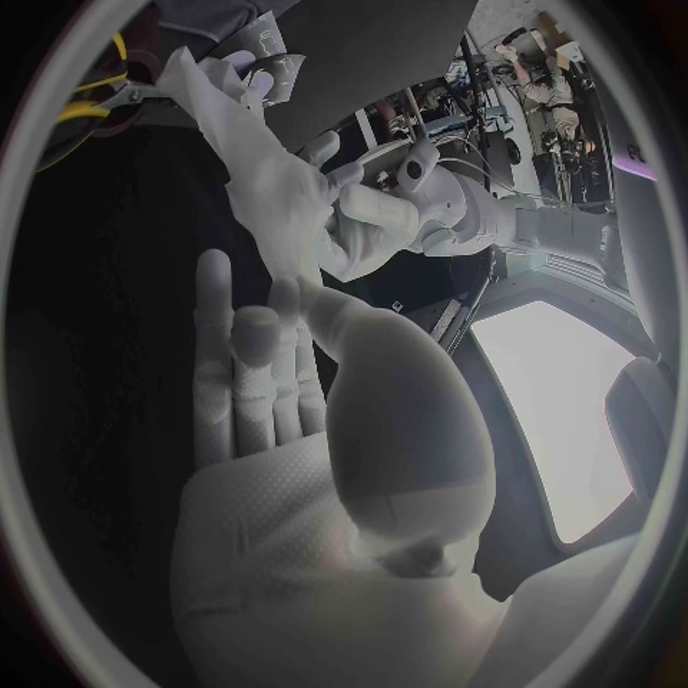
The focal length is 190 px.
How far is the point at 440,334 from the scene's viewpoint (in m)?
0.660

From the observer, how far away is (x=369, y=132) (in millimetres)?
1091

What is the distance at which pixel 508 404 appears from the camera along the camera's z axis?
3.640 ft

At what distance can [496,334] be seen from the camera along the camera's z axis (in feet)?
5.288

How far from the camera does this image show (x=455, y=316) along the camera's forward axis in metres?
0.641

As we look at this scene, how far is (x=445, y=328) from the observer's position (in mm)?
655

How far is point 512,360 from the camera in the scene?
1.315 meters
